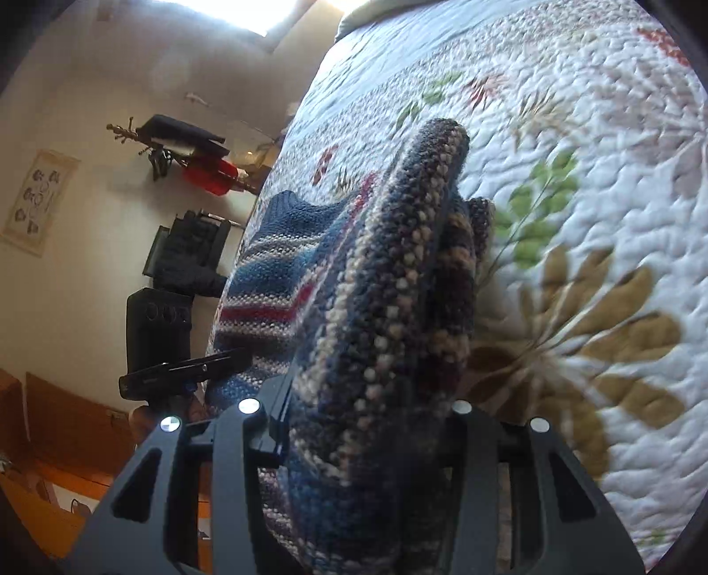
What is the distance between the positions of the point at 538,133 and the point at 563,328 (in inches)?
6.89

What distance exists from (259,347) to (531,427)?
168 mm

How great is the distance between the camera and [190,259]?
1610 millimetres

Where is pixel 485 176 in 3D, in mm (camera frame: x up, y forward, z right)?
(104, 212, 118)

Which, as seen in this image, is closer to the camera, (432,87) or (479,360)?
(479,360)

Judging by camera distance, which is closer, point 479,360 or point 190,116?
point 479,360

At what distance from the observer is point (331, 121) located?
60.4 centimetres

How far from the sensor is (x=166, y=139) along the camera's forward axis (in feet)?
4.635

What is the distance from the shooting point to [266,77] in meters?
1.666

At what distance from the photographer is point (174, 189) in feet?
5.850

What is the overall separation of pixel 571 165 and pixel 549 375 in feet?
0.509

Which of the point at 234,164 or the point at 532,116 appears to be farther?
the point at 234,164

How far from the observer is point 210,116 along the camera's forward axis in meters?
1.885

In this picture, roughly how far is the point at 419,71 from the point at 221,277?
61.55 inches

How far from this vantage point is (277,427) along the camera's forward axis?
0.259 ft

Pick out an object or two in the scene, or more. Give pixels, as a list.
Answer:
- sweater (398, 266)
- wall rack (126, 133)

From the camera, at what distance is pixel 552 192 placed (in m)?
0.154

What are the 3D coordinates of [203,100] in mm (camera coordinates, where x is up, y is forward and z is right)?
(1768, 1767, -1420)
